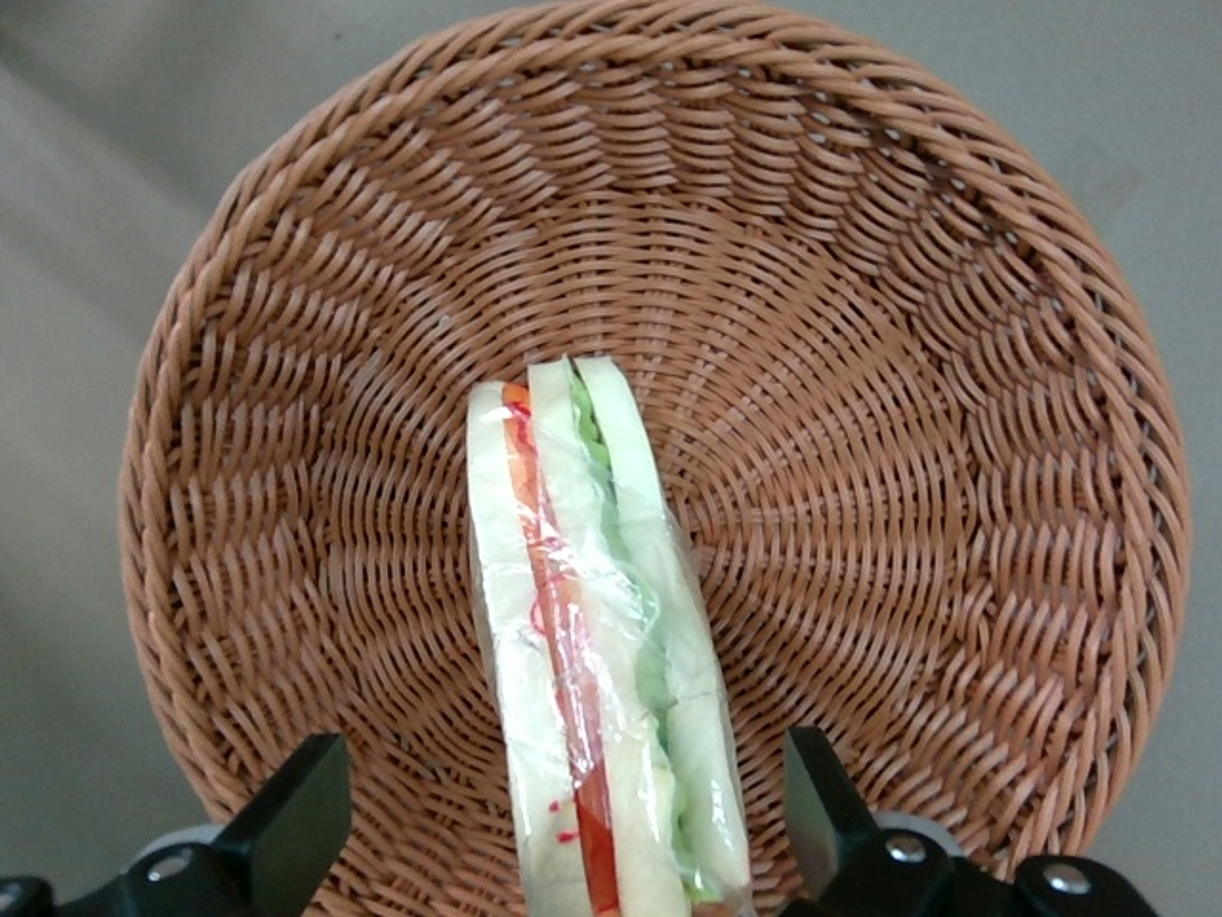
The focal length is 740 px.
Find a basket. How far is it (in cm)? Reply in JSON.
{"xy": [884, 348], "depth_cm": 23.1}
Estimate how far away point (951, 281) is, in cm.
21.0
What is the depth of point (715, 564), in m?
0.241
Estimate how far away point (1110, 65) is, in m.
0.233
